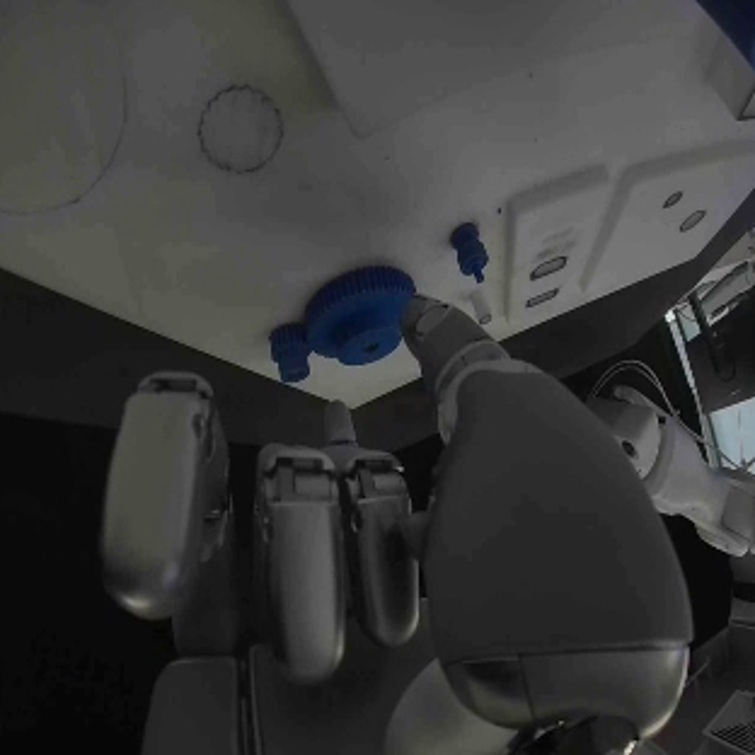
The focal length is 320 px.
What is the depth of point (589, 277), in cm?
20.6
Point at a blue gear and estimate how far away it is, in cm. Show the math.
Pixel: (352, 318)
Opposite edges: (343, 361), (369, 268)
Size in pixels = √((369 - 343)² + (361 - 268)²) = 97 px
Real size ≈ 4.3 cm
Distance from the camera = focal length × real size / size in pixels = 320 × 4.3 / 97 = 14.2 cm
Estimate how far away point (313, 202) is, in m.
0.099
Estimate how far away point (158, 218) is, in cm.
7.5
